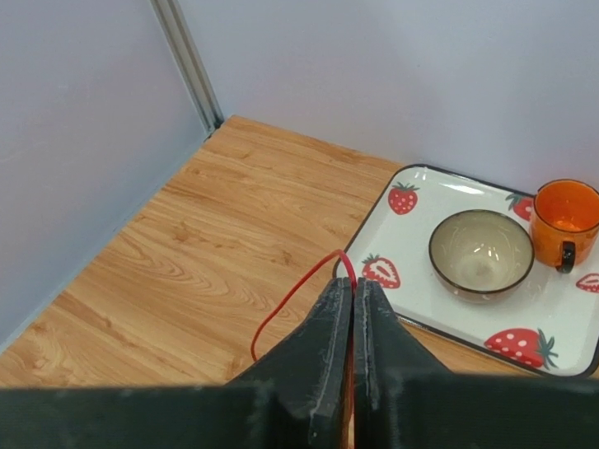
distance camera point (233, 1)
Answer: Point (233, 1) sits about 816 mm away.
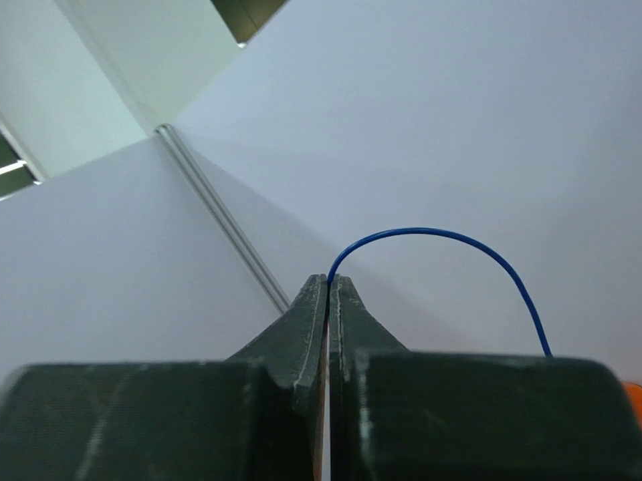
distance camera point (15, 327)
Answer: Point (15, 327) sits about 747 mm away.
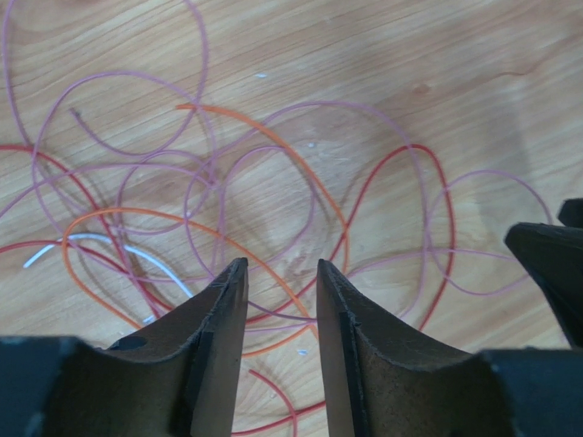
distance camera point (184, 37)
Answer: Point (184, 37) sits about 178 mm away.
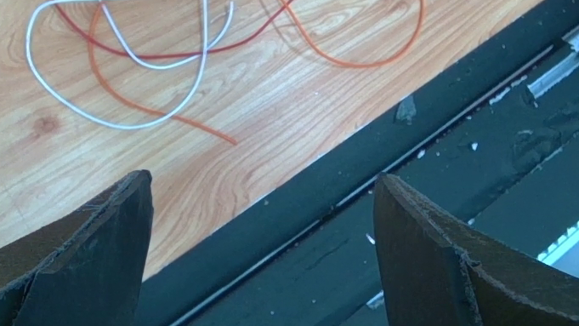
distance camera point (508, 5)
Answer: Point (508, 5) sits about 426 mm away.
